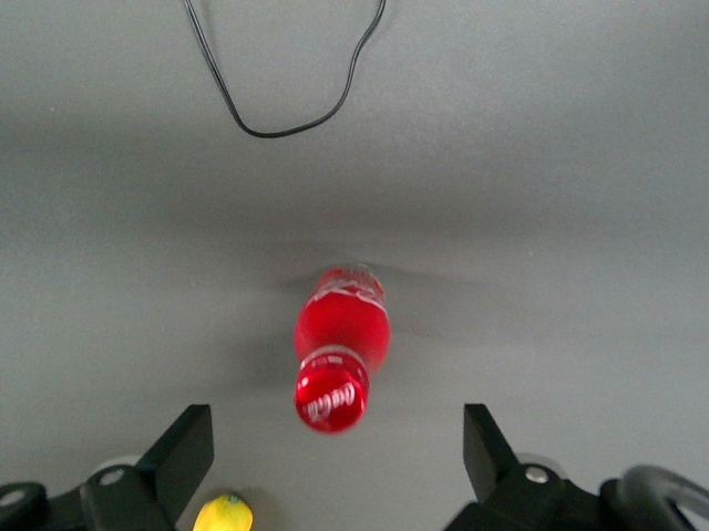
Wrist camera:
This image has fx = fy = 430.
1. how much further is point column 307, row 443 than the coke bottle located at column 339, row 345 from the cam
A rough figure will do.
18 cm
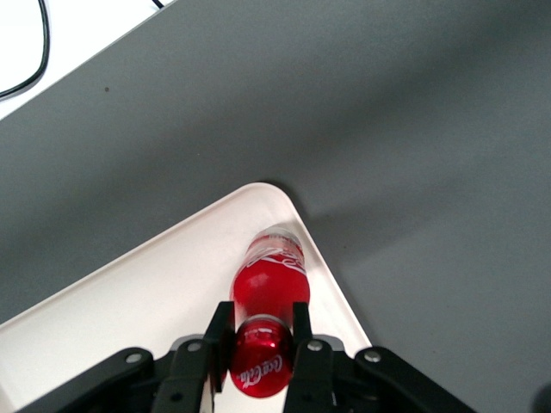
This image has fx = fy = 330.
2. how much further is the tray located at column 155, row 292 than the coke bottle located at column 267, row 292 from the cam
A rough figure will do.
15 cm
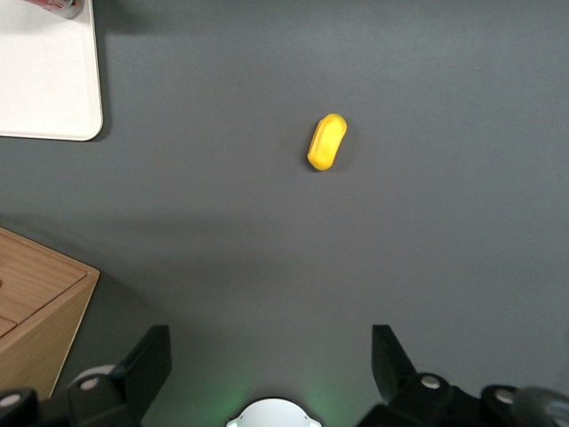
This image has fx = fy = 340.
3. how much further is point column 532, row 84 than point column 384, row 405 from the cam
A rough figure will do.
43 cm
